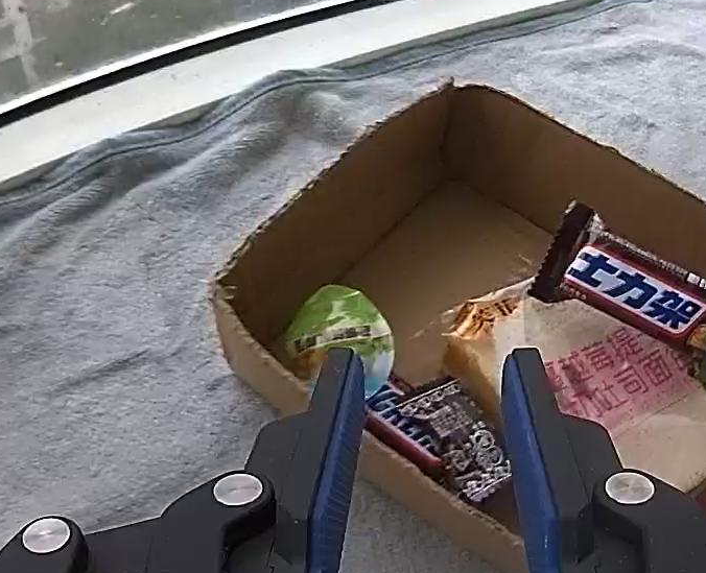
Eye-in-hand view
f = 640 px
The camera is separated from the grey blanket located at (28, 344) by 27.2 centimeters.
Along the camera's viewing axis, point (384, 290) is 29.7 centimeters out.
Point (608, 125) sits 37.8 centimeters from the camera.
The distance of the grey blanket located at (28, 344) from point (704, 238) is about 31.5 centimeters.
The depth of point (248, 79) is 36.3 centimeters.
The z-distance from the camera to point (489, 567) is 22.8 centimeters.
